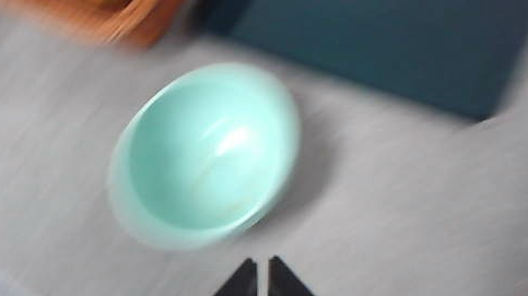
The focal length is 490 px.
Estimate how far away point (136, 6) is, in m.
0.39
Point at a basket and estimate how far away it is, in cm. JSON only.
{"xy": [160, 2], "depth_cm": 41.2}
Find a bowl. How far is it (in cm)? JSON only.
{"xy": [204, 155], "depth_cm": 37.9}
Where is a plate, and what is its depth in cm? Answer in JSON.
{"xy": [383, 4], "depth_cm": 39.7}
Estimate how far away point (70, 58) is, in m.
0.47
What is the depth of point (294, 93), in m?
0.39
